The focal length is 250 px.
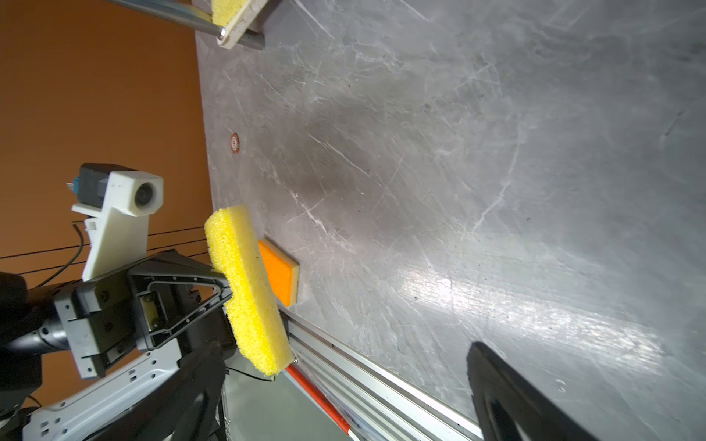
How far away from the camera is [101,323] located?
7.10 inches

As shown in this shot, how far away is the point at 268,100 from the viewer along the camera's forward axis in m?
0.422

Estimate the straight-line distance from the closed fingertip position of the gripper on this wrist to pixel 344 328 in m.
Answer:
0.276

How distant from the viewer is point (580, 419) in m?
0.180

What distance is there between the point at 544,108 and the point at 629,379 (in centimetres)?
17.6

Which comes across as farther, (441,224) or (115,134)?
(115,134)

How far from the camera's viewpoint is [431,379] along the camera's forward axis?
0.262 metres

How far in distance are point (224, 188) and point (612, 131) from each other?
2.097 ft

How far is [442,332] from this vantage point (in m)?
0.247

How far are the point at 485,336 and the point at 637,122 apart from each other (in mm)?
175

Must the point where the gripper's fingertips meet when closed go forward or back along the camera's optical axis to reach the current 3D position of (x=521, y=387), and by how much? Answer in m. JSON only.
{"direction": "back", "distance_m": 0.026}

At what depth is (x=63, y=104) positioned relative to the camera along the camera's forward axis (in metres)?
0.515

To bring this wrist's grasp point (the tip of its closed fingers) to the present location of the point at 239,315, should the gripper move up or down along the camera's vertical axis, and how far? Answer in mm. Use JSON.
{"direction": "down", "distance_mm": 27}

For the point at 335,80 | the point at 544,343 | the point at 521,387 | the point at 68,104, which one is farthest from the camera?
the point at 68,104

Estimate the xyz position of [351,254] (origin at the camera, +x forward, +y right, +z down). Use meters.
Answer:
(0.324, 0.009, 0.050)

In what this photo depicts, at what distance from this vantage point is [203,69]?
2.001 ft

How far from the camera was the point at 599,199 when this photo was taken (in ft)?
0.526

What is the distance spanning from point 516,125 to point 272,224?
38.7 cm

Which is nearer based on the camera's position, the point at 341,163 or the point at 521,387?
the point at 521,387

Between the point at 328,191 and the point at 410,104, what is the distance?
0.491ft

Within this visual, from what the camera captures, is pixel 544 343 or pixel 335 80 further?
pixel 335 80

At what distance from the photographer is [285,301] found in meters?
0.420

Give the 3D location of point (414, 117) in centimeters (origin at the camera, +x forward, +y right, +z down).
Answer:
(24.2, 6.8, -8.9)

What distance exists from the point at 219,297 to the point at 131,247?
0.091m

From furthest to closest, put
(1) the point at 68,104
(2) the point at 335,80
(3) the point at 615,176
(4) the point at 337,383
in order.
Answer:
(1) the point at 68,104 → (4) the point at 337,383 → (2) the point at 335,80 → (3) the point at 615,176

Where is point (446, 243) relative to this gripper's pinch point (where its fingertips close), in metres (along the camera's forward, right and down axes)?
(0.140, 0.098, -0.024)

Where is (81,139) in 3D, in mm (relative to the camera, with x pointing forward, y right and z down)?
(537, -572, -151)
